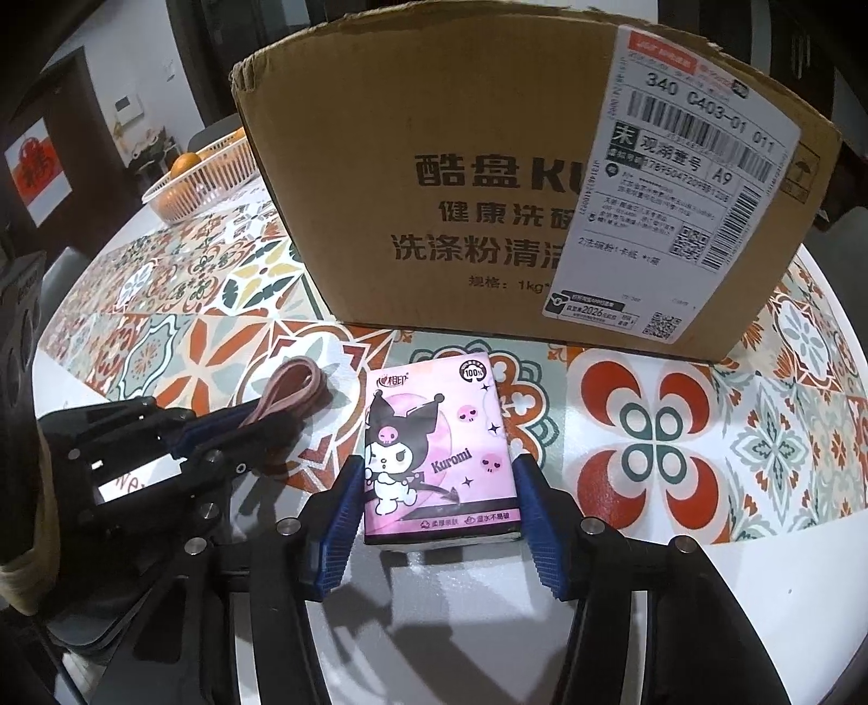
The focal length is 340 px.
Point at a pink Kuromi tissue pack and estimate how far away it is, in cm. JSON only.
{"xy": [438, 470], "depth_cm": 10.6}
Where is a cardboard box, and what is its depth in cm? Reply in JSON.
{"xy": [381, 121], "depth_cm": 8.1}
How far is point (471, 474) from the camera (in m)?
0.10
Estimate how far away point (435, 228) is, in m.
0.12
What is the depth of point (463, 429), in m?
0.11
